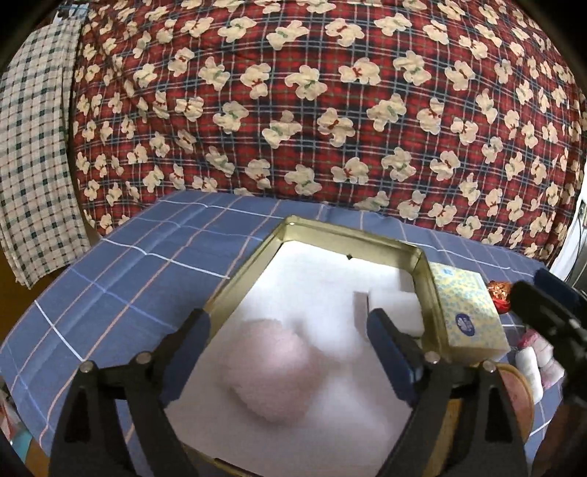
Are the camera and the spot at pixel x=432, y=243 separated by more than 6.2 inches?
yes

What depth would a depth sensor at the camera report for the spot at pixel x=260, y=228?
It's 14.8 inches away.

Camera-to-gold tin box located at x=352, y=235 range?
Looks like 11.7 inches.

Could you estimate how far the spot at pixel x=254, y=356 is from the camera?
Estimated at 5.7 inches.

